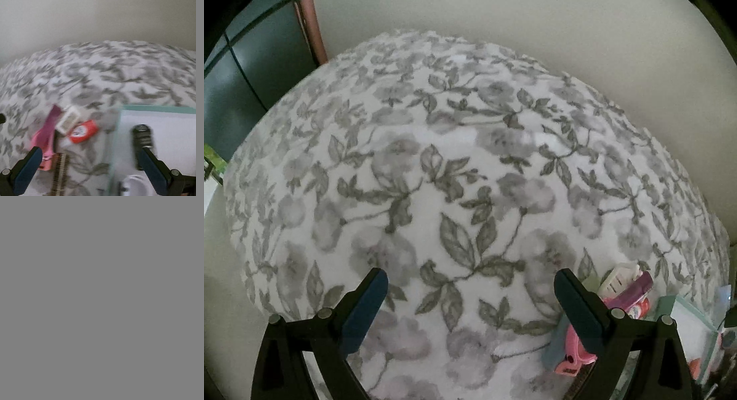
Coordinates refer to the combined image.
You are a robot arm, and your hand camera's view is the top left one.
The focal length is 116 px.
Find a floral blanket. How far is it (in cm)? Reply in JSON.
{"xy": [106, 71], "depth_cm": 28.1}
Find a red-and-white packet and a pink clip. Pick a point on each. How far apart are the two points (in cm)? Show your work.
Red-and-white packet: at (84, 132), depth ≈ 19.2 cm
Pink clip: at (48, 140), depth ≈ 18.4 cm
Gap across the image ≈ 6.3 cm
Depth gap = 19.2 - 18.4 = 0.8 cm
Total distance = √(gap across the image² + depth gap²) = √(6.3² + 0.8²) = 6.4 cm
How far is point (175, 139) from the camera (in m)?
0.15
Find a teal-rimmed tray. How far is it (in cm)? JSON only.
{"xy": [178, 109], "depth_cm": 15.9}
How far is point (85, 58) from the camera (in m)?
0.35
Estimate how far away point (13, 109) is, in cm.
30.7
